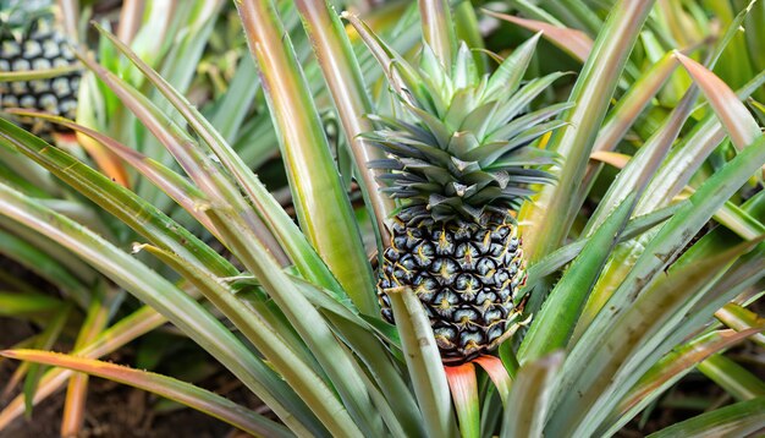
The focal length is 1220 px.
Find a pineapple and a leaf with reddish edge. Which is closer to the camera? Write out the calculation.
Pineapple: at (462, 193), depth ≈ 97.3 cm
Leaf with reddish edge: at (143, 168), depth ≈ 112.0 cm
Comparison: 97.3 < 112.0
Closer to the camera: pineapple
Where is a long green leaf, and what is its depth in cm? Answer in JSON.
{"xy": [245, 181], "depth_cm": 106.4}
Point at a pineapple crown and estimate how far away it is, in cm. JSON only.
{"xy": [462, 135], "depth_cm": 96.8}
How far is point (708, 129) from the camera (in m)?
1.16
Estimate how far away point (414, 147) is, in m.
1.00
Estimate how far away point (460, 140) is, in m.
0.97
